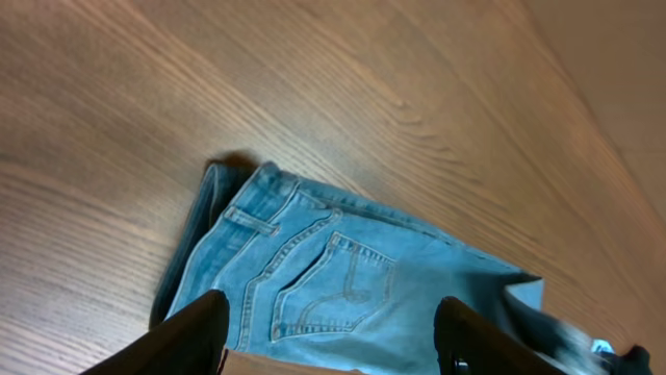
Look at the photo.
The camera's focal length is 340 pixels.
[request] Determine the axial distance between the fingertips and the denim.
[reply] 10.1 in.
